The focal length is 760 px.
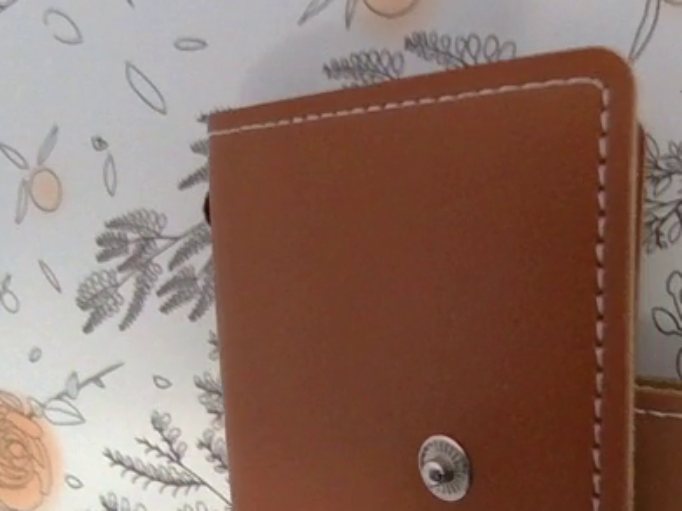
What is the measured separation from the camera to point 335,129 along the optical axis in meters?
0.101

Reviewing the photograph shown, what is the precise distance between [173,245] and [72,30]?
0.049 metres

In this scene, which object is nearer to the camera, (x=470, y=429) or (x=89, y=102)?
(x=470, y=429)

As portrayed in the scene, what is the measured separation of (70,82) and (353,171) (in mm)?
89

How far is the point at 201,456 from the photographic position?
15.7 centimetres

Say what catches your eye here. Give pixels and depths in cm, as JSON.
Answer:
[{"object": "brown leather card holder", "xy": [429, 297], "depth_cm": 9.4}]

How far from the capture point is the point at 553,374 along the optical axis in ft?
0.278

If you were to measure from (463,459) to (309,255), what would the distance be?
3.5 centimetres

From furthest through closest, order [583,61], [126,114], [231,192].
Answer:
[126,114]
[231,192]
[583,61]

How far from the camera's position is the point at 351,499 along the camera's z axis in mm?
104

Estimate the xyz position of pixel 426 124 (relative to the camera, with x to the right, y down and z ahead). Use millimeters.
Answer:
(11, -16, 93)

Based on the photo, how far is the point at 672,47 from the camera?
10.8 cm

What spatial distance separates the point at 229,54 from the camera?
0.476ft

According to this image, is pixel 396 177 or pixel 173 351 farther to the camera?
pixel 173 351

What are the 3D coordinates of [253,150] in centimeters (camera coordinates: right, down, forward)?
(-1.2, -1.5, 11.1)

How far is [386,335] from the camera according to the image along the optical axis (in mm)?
99

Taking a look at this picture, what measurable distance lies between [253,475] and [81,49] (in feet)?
0.317

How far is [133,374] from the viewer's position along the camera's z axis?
164 millimetres
